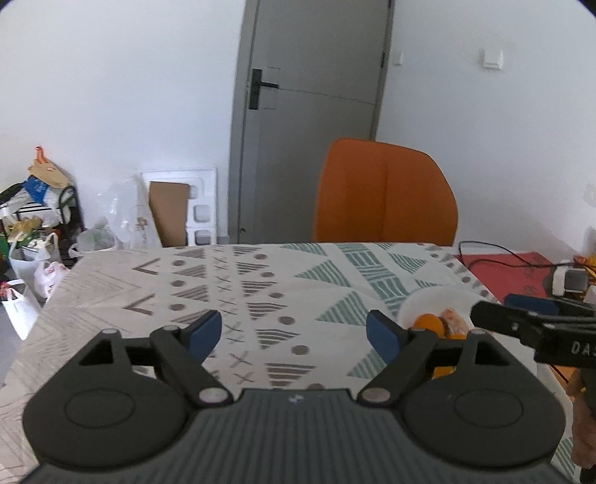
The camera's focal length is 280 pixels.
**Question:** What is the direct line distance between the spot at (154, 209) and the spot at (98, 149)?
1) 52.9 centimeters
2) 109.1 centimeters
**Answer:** 1)

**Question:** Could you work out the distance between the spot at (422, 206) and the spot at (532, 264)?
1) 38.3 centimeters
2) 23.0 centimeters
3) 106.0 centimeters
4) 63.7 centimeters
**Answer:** 1)

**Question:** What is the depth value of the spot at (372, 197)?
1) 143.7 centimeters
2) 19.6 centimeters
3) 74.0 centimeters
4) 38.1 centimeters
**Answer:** 3)

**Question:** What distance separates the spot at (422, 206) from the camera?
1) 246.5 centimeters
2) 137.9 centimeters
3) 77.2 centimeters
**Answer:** 3)

